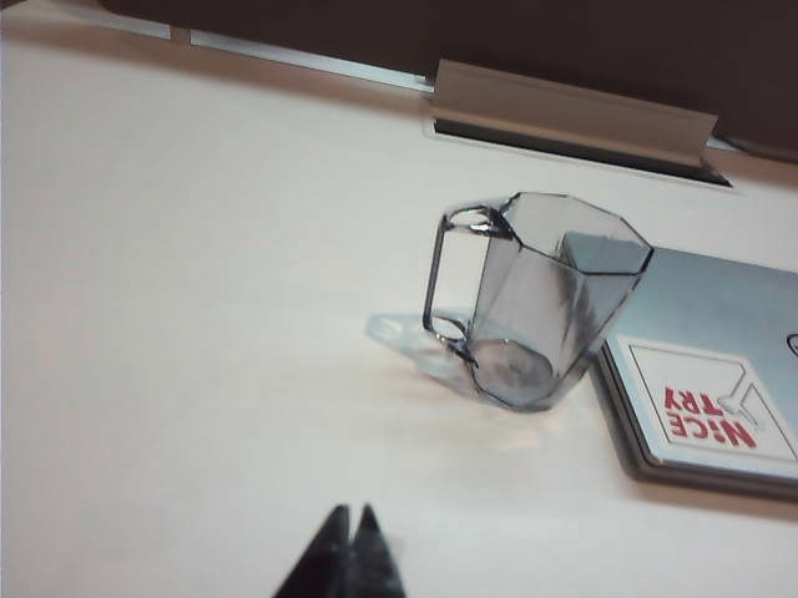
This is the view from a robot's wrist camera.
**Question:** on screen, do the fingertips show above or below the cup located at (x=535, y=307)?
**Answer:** Below.

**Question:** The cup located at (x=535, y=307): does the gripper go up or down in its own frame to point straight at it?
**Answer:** Down.

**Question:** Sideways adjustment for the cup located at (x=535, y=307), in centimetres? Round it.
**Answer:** 7 centimetres right.

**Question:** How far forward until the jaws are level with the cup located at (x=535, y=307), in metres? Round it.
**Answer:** 0.18 metres.

